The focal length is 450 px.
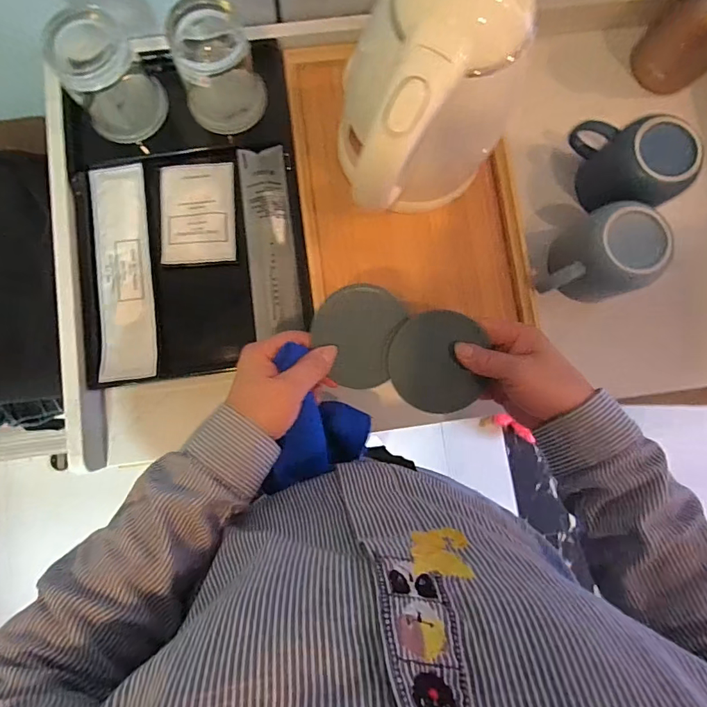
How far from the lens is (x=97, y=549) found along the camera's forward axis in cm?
28.6

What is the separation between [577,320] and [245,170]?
417 millimetres

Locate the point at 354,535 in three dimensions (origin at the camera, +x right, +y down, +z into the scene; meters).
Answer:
(0.000, 0.141, 0.357)

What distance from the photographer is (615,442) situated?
311 millimetres

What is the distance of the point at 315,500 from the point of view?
358mm

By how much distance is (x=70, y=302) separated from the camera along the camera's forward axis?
0.402 m

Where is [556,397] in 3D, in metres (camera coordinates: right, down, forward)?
(0.138, 0.029, 0.317)

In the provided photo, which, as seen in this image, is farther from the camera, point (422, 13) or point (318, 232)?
point (318, 232)

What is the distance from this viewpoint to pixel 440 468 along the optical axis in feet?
3.913

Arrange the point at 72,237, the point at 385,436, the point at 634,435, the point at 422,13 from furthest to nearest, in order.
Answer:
the point at 385,436 → the point at 72,237 → the point at 634,435 → the point at 422,13

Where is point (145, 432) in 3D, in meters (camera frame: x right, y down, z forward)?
(-0.203, 0.077, 0.432)

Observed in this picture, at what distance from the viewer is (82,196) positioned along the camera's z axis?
1.379 feet

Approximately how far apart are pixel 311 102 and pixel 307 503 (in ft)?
1.284

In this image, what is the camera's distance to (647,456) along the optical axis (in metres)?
0.309

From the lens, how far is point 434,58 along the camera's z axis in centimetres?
26.9

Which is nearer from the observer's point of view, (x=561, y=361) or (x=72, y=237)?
(x=561, y=361)

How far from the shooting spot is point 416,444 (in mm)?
1209

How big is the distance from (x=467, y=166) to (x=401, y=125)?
0.536ft

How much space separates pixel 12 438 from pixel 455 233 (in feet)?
2.758

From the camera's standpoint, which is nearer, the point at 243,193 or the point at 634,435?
the point at 634,435

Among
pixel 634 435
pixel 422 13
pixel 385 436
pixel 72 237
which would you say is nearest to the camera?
pixel 422 13

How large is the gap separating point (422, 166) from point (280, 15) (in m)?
0.224

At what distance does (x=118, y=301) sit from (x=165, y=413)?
0.384 feet
